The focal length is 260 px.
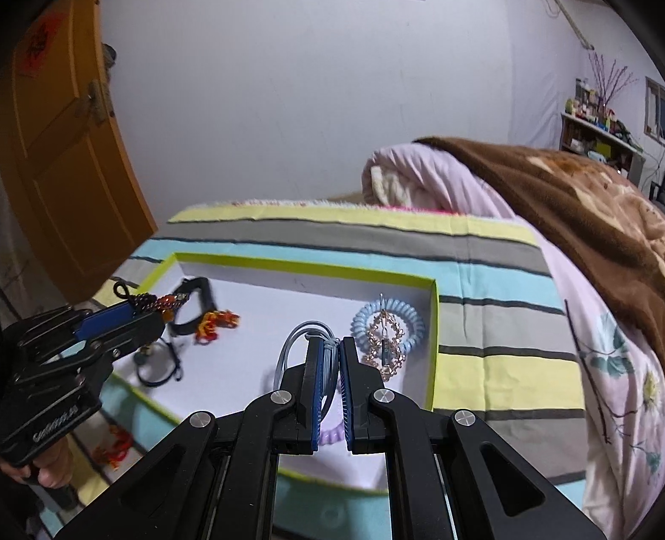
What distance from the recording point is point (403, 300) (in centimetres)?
20.5

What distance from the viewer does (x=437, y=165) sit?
46.5 cm

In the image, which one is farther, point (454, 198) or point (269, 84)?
point (269, 84)

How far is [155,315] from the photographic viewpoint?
13.1 centimetres

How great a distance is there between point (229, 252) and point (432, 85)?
1319mm

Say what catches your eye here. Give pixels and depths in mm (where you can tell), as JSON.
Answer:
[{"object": "orange door", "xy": [63, 164]}, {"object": "blue coil tie", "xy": [408, 318]}, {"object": "black cord", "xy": [161, 370]}, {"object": "red-orange charm", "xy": [216, 324], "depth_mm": 214}, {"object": "rose-gold chain", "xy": [383, 349]}]

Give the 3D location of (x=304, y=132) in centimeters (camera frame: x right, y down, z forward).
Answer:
(-12.9, -63.9, 108.8)

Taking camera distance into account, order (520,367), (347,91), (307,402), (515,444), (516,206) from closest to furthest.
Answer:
1. (307,402)
2. (515,444)
3. (520,367)
4. (516,206)
5. (347,91)

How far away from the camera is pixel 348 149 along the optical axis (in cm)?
118.1

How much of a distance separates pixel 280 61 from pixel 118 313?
117.9 centimetres

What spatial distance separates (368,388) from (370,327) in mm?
107

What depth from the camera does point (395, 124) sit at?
1.133 m

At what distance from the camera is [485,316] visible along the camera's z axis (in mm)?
190

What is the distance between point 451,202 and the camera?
426 mm

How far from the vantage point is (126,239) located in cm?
86.7

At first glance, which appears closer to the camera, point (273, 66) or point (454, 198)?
point (454, 198)

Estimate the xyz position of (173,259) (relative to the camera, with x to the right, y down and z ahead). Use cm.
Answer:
(-18.4, -1.4, 26.3)

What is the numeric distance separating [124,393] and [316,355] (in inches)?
8.19
